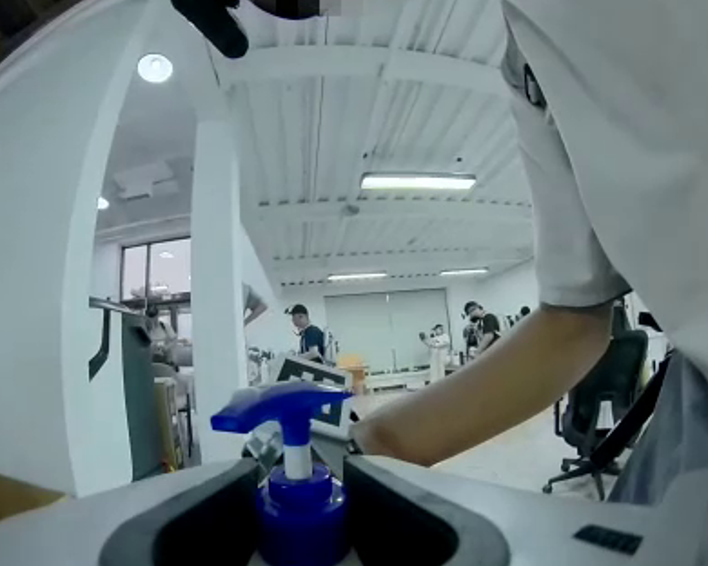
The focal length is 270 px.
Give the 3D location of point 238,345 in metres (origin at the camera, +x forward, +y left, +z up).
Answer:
(1.273, 0.580, -0.312)

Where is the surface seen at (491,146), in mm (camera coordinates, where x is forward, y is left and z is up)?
(2695, -1435, 1425)

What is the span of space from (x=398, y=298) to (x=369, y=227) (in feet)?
5.47

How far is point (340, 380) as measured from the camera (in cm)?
20.4

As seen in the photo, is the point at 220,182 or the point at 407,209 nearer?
the point at 220,182

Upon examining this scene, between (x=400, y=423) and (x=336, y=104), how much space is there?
2.37m

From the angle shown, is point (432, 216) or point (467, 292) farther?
point (467, 292)

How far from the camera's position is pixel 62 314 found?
0.40m

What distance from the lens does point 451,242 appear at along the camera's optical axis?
4850mm

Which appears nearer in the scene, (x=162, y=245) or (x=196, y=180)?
(x=196, y=180)

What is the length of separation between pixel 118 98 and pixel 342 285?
453.4 centimetres

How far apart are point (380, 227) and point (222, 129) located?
283.6cm

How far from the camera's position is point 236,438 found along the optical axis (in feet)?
3.65

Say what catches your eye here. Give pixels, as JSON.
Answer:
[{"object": "blue pump", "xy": [295, 490]}]

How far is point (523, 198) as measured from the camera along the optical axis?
12.406 ft

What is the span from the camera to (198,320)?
122.1 centimetres

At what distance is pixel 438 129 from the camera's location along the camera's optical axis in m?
2.43

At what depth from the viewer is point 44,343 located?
1.198 ft
